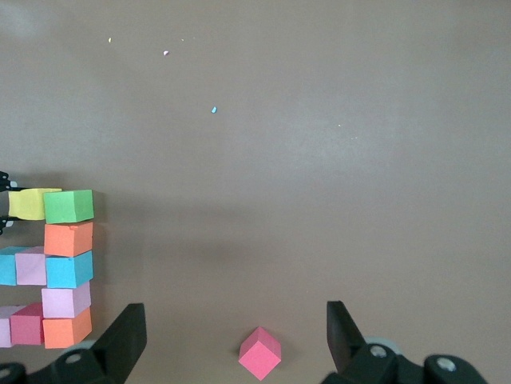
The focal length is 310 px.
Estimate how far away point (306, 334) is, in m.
0.645
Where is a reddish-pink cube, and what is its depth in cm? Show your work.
Pixel: (27, 332)
Endpoints: (26, 307), (27, 344)
Apparent size = √((27 - 26)² + (344 - 307)²) = 37 px
Physical size ≈ 7.1 cm
Distance = focal length · physical size / apparent size = 310 · 7.1 / 37 = 59.5 cm
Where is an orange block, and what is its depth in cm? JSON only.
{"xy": [62, 332], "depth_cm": 60.4}
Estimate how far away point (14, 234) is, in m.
0.660
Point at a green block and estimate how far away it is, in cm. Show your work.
Pixel: (68, 206)
Endpoints: (67, 191), (70, 223)
Apparent size = √((70 - 67)² + (223 - 191)²) = 32 px
Physical size ≈ 6.1 cm
Distance = focal length · physical size / apparent size = 310 · 6.1 / 32 = 59.1 cm
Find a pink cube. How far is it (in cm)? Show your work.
Pixel: (259, 351)
Endpoints: (246, 339), (274, 367)
Apparent size = √((274 - 246)² + (367 - 339)²) = 40 px
Physical size ≈ 7.6 cm
Distance = focal length · physical size / apparent size = 310 · 7.6 / 40 = 58.9 cm
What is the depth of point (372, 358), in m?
0.101
